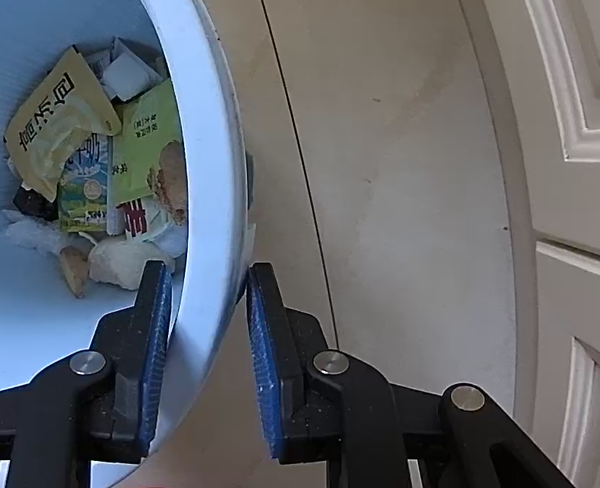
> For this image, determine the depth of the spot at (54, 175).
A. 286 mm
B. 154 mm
A. 286 mm
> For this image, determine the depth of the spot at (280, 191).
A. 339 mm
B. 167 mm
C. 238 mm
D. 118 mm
A. 339 mm
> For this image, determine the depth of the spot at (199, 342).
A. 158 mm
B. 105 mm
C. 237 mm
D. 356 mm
B. 105 mm
